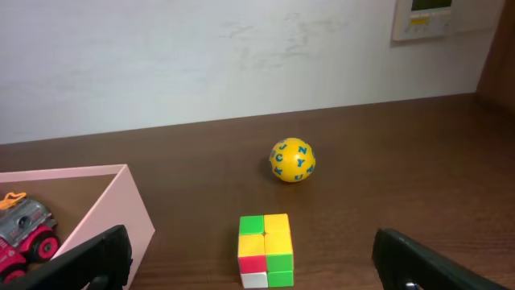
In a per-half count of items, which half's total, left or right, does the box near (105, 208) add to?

left

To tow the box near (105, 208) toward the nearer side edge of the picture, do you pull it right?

no

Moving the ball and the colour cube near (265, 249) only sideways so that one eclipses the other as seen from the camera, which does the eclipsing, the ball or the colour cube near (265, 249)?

the colour cube

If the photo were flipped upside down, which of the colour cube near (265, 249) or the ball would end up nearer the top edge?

the colour cube

